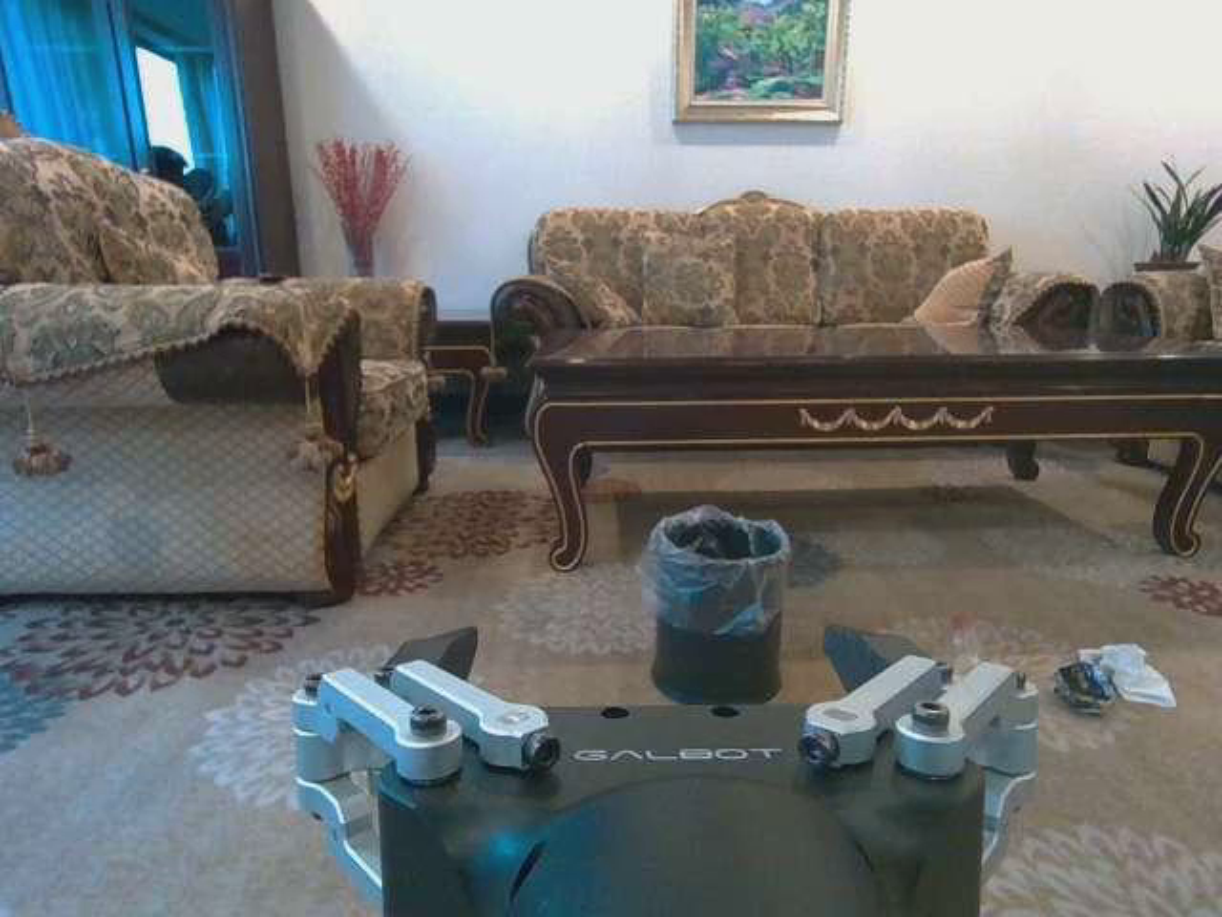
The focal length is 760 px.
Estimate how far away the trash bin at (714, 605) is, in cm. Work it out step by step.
Physical size ≈ 22.9 cm
Edge pixels: (644, 601), (781, 609)
Size in the image = √((781 - 644)² + (609 - 601)²) = 137 px
Distance = focal length · physical size / size in the image = 760 · 22.9 / 137 = 127.0 cm
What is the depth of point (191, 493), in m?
1.533
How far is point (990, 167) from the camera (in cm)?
362.1
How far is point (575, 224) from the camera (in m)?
3.366
